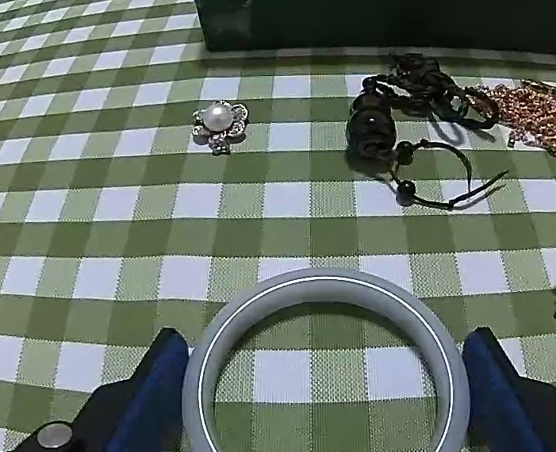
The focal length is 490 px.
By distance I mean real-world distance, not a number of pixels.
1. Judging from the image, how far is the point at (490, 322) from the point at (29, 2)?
31.4 centimetres.
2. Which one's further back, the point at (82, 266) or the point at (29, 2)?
The point at (29, 2).
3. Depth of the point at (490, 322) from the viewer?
12.4 centimetres.
